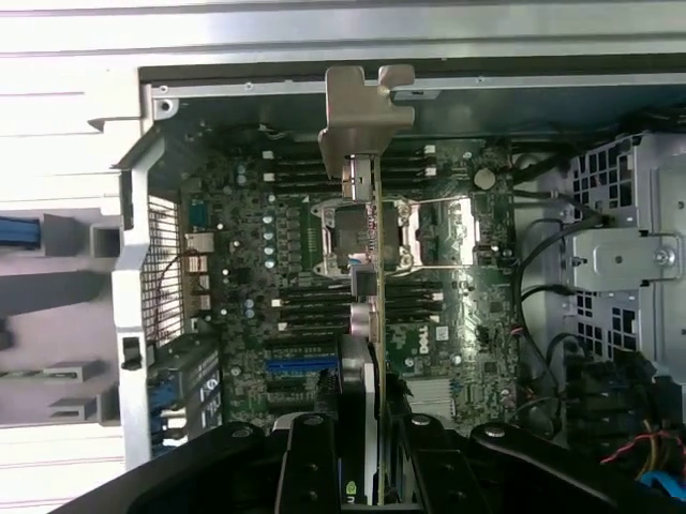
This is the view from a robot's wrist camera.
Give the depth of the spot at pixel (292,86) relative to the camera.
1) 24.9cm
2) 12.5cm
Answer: 1
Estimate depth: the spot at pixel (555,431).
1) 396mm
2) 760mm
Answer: 1
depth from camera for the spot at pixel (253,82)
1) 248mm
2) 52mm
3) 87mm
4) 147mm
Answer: 1
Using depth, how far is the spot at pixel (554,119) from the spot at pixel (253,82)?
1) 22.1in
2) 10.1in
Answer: 2
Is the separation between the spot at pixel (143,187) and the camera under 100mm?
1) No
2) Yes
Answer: 1
